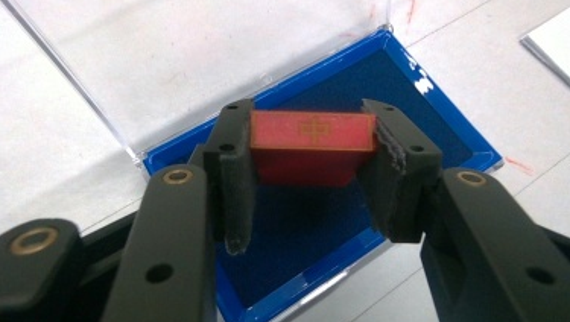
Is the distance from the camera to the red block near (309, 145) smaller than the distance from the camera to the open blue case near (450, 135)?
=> Yep
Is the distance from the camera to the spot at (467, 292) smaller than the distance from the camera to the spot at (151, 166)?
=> Yep
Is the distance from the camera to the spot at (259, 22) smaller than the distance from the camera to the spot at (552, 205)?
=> Nope
